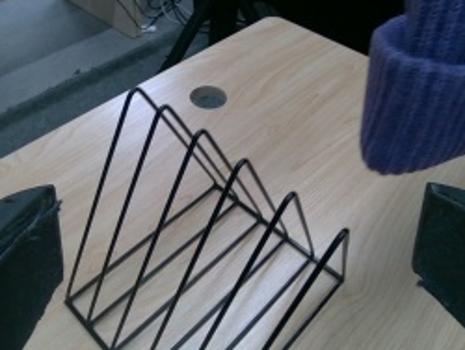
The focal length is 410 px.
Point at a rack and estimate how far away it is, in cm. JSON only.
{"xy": [199, 295], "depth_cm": 35.5}
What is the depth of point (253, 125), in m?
0.50
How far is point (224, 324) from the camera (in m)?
0.34
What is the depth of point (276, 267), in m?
0.37
